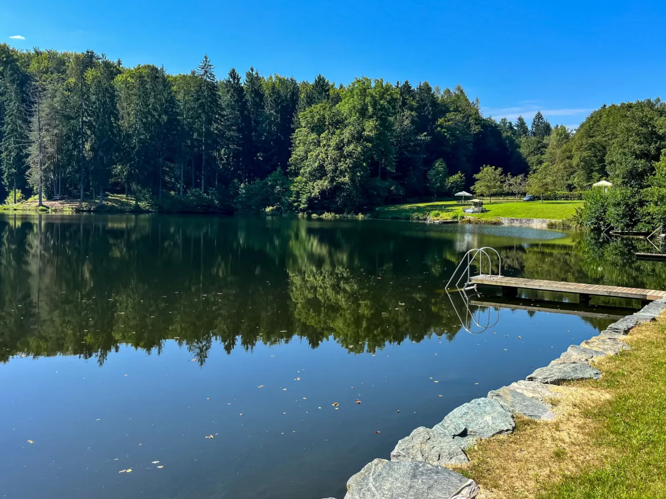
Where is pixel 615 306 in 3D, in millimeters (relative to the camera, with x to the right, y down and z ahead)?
(9378, 1878, 17308)

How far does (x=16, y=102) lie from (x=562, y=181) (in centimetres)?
7406

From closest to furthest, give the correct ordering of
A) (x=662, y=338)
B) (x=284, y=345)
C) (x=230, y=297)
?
(x=662, y=338) < (x=284, y=345) < (x=230, y=297)

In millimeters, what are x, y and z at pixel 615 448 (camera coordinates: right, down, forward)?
(3069, 2168, 5723)

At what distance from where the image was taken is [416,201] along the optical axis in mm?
77621

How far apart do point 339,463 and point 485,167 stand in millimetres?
75923

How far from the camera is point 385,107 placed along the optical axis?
75235 millimetres

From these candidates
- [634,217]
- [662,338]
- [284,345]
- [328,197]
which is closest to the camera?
[662,338]

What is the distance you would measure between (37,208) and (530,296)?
64922mm

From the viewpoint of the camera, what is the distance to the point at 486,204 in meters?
69.3

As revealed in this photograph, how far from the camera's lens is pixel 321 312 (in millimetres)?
16155

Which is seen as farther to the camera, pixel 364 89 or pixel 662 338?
pixel 364 89

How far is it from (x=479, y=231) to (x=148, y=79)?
5053 cm

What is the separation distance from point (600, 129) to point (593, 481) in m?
82.2

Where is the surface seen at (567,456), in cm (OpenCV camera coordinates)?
(251, 222, 568)

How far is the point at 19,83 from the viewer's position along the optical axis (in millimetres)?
79583

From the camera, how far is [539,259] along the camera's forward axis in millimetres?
28551

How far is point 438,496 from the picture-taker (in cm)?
497

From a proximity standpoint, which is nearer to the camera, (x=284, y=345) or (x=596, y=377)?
(x=596, y=377)

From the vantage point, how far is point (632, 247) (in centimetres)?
3441

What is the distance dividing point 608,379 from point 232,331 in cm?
892

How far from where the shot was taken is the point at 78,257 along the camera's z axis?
27.7 meters

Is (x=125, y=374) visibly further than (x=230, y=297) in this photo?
No
